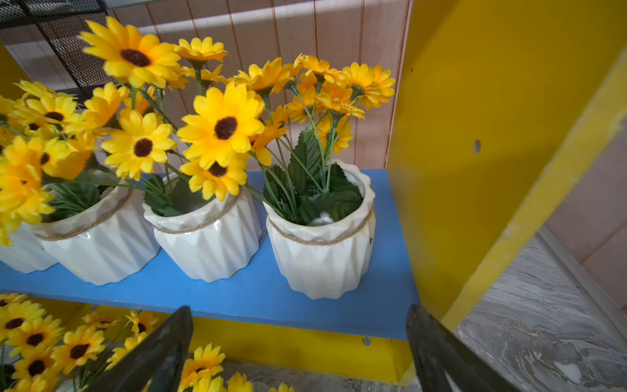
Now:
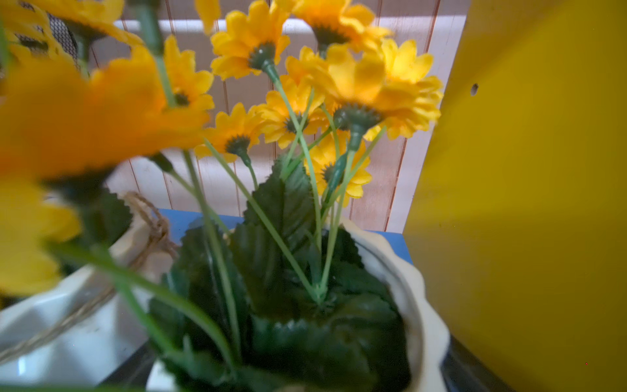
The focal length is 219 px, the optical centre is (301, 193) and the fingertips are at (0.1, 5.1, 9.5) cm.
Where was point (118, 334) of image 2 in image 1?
[240, 219]
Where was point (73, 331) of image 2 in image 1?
[225, 215]
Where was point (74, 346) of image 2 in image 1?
[227, 222]
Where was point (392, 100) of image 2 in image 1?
[345, 110]
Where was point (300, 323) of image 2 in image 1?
[317, 195]
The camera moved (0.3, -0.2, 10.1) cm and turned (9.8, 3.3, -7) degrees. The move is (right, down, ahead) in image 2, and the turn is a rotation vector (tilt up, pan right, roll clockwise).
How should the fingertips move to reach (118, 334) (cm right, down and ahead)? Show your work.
Match in image 1: (240, 219)
Lens distortion: small
Corrected for the turn = (240, 219) rotated by (-9.8, -3.3, 7) degrees = (219, 250)
Parallax in x = 219 − 118 = 101 px
Pixels from centre = 219 − 301 = -82 px
Depth = (focal length × move right − pixels from centre × move ahead) / parallax = (219 × 0.3 − (-82) × 10.1) / 101 = (65.7 − (-828.2)) / 101 = 893.9 / 101 = 8.9 cm
Right of the camera ≈ -7.4 cm
Down from the camera ≈ 5.3 cm
Offset = (right, down, depth) − fingertips = (-7.4, 5.3, 8.9) − (0.1, 5.1, 9.5) = (-7.5, 0.2, -0.6) cm
Between the fingers? no
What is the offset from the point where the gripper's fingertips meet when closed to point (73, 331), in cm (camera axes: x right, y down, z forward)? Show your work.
Match in image 1: (225, 215)
Lens distortion: small
Corrected for the turn = (225, 215) rotated by (-9.8, -3.3, 7) degrees = (203, 244)
Parallax in x = 203 − 73 = 130 px
Pixels from centre = 203 − 301 = -98 px
Depth = (focal length × move right − pixels from centre × move ahead) / parallax = (219 × 0.3 − (-98) × 10.1) / 130 = (65.7 − (-989.8)) / 130 = 1055.5 / 130 = 8.1 cm
Right of the camera ≈ -8.4 cm
Down from the camera ≈ 4.8 cm
Offset = (right, down, depth) − fingertips = (-8.4, 4.8, 8.1) − (0.1, 5.1, 9.5) = (-8.5, -0.3, -1.4) cm
Between the fingers? no
